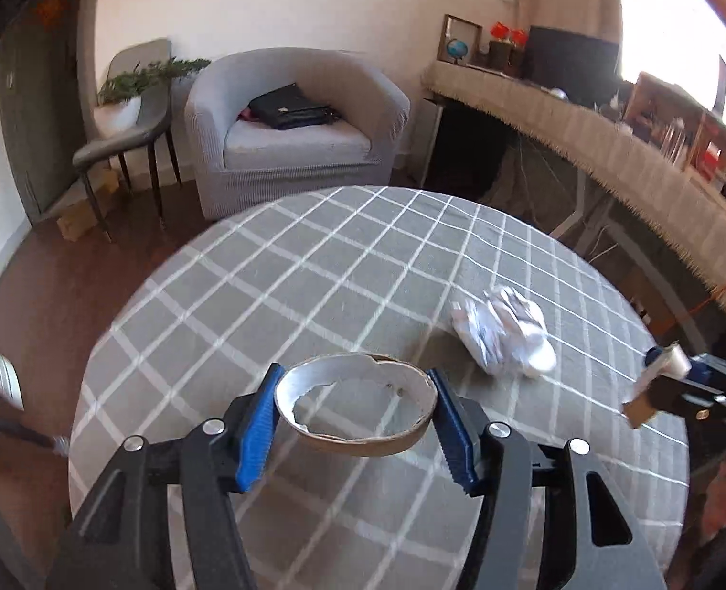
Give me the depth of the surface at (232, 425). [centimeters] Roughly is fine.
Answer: 7 centimeters
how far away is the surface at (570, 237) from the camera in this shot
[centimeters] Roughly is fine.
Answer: 96 centimeters
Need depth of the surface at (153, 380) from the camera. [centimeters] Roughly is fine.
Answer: 12 centimeters
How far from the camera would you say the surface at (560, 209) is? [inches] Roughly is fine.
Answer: 43 inches
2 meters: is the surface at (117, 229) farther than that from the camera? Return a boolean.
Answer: false
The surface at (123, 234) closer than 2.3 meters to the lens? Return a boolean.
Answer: true
